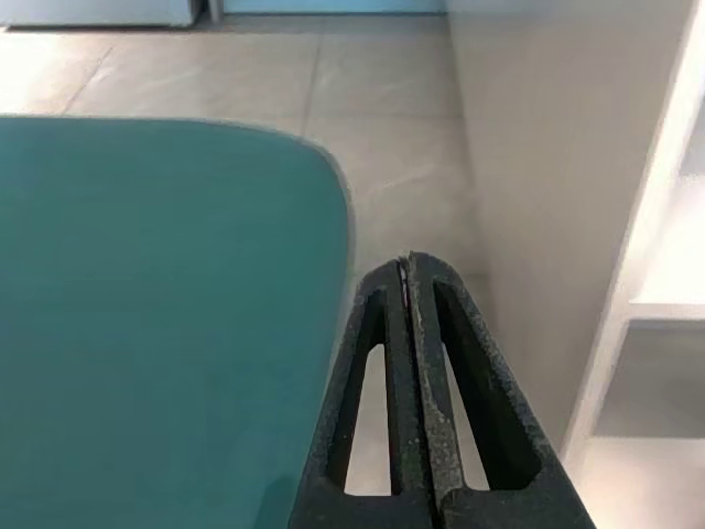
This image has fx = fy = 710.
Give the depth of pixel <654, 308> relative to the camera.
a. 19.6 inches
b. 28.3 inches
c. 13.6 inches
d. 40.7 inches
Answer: a
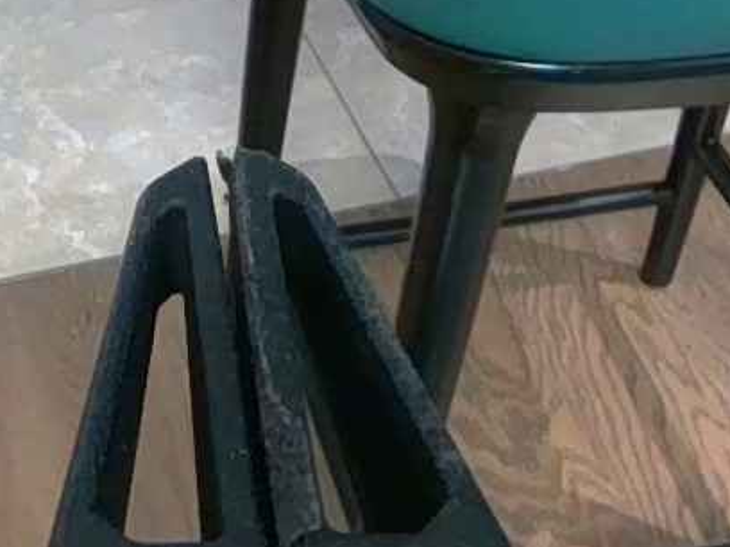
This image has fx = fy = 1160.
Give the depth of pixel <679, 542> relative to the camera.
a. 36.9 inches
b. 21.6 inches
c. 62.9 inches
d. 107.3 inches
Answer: a
